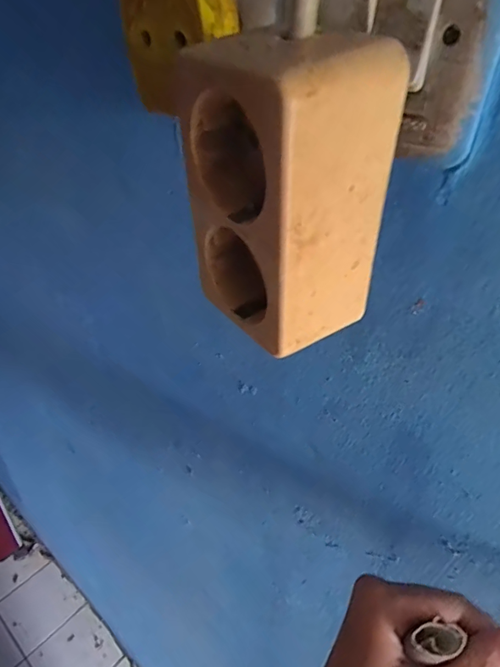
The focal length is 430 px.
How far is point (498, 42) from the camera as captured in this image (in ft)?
0.44

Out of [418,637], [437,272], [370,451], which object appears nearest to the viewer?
[437,272]

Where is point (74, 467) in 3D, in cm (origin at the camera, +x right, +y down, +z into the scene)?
(-52.4, 40.1, 127.3)

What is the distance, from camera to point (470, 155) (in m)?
0.16

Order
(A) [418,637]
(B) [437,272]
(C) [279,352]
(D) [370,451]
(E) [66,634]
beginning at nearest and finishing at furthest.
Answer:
(C) [279,352], (B) [437,272], (A) [418,637], (D) [370,451], (E) [66,634]

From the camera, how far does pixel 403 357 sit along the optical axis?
212 mm

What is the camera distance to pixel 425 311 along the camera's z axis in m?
0.20

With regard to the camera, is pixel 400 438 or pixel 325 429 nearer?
pixel 400 438

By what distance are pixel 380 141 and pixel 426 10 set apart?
54 millimetres

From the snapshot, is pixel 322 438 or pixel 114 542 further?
pixel 114 542

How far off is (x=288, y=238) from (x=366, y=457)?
18.0cm

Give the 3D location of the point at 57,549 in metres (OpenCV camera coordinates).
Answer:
(-0.614, 0.689, 1.359)

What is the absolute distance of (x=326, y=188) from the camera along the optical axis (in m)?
0.12

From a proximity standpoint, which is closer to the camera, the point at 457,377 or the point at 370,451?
the point at 457,377

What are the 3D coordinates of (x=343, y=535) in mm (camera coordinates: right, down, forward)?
(68, 147, 310)

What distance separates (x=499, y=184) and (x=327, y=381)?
0.445 feet

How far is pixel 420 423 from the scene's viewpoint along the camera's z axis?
0.22 m

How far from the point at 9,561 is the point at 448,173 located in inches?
67.15

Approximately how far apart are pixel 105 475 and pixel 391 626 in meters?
1.22

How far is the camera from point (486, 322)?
0.585ft

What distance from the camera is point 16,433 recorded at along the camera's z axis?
119.8 centimetres

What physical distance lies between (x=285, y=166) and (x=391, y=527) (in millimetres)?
247

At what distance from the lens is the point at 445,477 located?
0.23 metres
